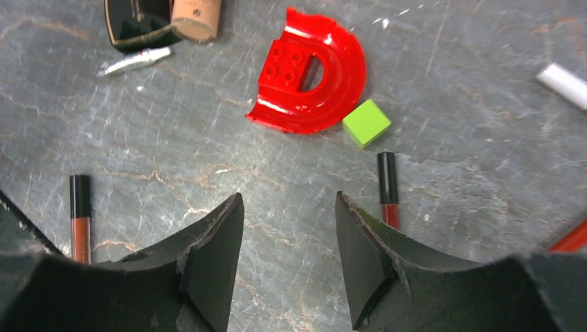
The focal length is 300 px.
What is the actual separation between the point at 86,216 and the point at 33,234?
6.3cm

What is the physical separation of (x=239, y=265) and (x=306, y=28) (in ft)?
0.65

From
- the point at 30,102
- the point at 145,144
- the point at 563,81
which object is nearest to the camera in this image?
the point at 563,81

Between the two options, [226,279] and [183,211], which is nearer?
[226,279]

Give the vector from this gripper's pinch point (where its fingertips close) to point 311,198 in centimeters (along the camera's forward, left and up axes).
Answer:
(8.9, -1.7, -0.8)

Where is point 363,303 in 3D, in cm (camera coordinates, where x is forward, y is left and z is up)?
(9.4, -2.2, -4.3)

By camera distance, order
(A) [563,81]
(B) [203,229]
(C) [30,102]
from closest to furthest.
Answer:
(B) [203,229] < (A) [563,81] < (C) [30,102]

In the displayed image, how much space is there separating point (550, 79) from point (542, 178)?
0.07m

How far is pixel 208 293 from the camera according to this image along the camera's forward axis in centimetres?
8.9

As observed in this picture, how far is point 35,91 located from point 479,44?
0.40 meters

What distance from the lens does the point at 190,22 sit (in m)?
0.24

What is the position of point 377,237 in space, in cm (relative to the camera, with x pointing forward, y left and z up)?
(9.1, -2.6, -2.1)

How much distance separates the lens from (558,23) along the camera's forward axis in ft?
0.73

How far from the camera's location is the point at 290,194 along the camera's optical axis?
0.791ft

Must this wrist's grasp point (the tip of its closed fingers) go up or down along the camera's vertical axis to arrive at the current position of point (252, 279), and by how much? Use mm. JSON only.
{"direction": "down", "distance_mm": 73}

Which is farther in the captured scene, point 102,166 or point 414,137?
point 102,166

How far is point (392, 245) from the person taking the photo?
0.08 metres

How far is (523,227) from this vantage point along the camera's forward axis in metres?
0.21

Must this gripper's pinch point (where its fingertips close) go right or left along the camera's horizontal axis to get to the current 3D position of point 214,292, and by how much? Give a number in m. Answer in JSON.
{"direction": "left", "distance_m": 0.023}

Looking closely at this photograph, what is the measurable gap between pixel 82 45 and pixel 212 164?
0.596 feet

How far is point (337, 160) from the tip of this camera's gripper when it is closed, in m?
0.10

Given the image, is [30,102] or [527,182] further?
[30,102]

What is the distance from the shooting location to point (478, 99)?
0.23 metres

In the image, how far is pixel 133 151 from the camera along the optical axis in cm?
26.7

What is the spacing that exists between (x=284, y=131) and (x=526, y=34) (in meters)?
0.20

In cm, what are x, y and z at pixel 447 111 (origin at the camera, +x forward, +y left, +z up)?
(22.9, -12.0, 4.3)

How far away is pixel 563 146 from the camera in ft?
0.70
